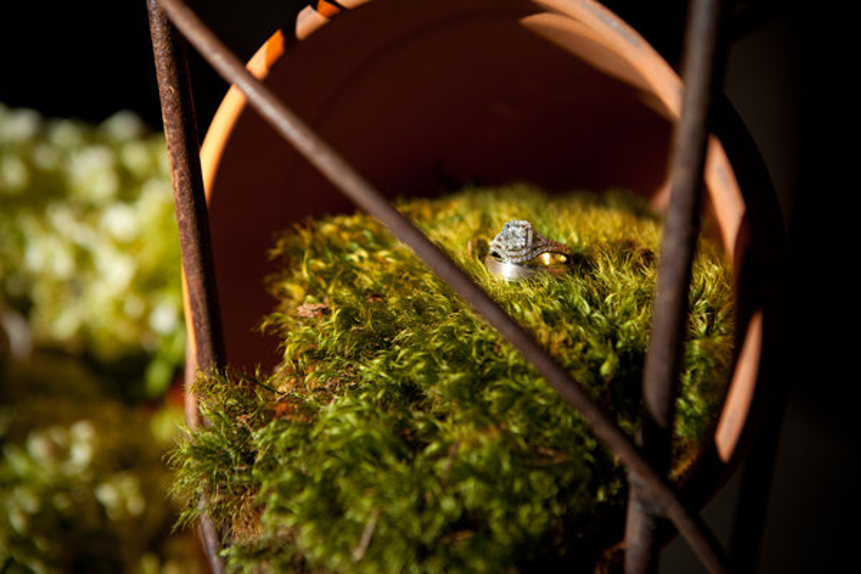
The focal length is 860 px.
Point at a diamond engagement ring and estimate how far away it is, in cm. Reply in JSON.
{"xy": [525, 253], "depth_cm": 23.6}
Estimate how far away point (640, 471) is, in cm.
18.6
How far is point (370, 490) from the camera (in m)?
0.188
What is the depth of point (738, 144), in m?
0.202
